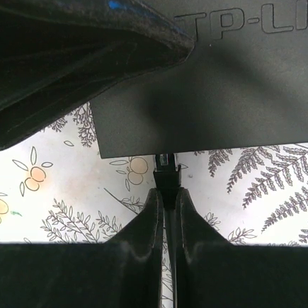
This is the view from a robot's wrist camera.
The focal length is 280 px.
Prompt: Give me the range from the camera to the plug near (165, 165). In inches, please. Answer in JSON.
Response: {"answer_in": 5.6}

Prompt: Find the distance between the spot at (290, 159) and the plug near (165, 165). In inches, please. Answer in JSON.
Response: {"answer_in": 2.6}

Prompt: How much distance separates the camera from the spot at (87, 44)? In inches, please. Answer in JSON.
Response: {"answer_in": 2.9}

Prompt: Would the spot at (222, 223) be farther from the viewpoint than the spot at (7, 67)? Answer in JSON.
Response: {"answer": true}

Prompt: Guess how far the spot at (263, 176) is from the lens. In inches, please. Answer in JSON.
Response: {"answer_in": 5.6}

